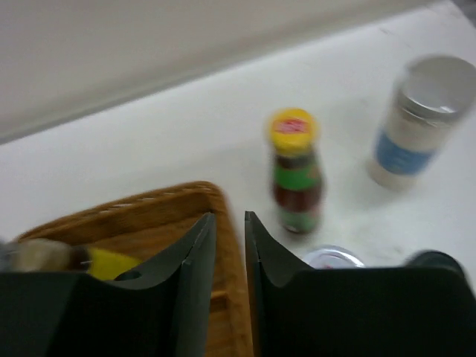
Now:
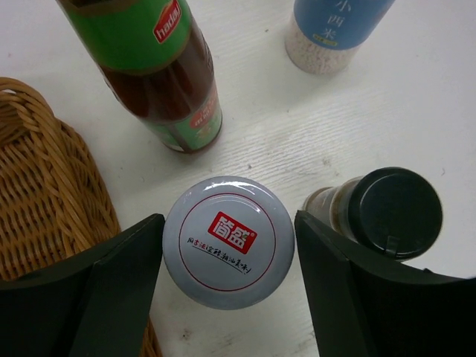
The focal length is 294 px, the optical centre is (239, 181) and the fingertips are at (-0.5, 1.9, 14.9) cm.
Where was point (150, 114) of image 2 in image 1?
[287, 206]
